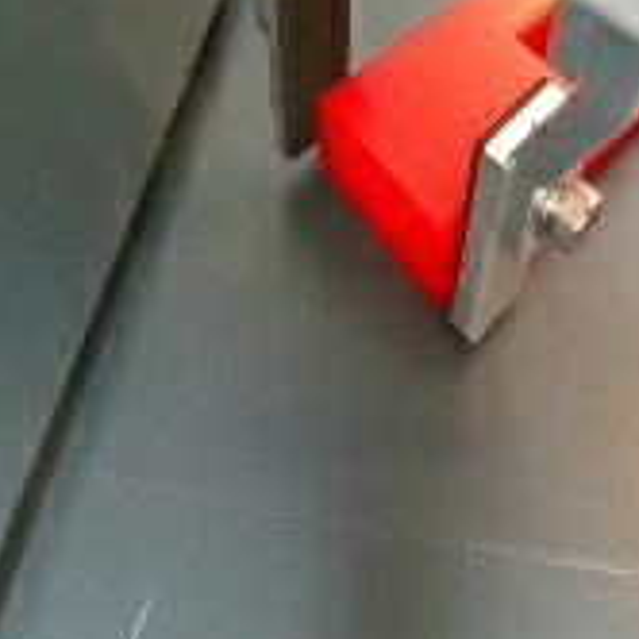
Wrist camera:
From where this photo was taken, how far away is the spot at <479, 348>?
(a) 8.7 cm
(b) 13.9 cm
b
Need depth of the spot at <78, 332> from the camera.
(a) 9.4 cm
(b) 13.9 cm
b
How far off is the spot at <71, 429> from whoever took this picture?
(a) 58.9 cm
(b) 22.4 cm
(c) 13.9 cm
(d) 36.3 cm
c
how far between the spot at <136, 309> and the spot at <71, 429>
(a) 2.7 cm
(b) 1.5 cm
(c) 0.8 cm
a
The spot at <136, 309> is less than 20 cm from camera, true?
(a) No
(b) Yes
b
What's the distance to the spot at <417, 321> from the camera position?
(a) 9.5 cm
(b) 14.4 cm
b
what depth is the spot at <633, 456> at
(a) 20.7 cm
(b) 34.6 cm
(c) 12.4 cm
c
